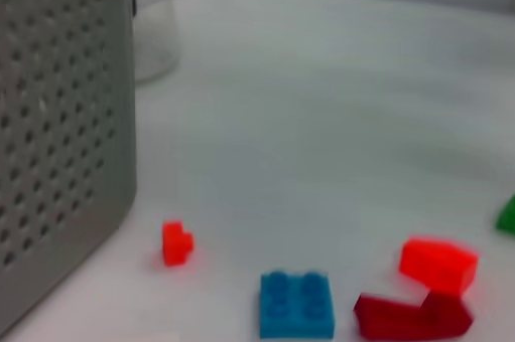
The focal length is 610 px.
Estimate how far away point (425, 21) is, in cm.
73.4
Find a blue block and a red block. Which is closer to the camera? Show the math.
Blue block: at (297, 310), depth ≈ 26.2 cm
Red block: at (438, 264), depth ≈ 28.9 cm
Comparison: 26.2 < 28.9
Closer: blue block
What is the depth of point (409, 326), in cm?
25.8
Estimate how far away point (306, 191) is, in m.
0.368
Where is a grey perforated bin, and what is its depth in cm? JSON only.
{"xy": [55, 128], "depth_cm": 24.4}
